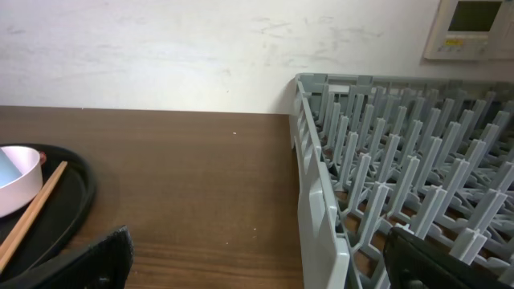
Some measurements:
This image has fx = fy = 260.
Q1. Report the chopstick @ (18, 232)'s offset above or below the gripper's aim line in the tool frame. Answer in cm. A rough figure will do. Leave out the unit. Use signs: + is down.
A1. 14

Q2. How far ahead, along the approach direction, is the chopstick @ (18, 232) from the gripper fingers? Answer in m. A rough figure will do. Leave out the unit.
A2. 0.14

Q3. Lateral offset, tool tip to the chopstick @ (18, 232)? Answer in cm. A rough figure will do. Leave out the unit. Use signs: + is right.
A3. -26

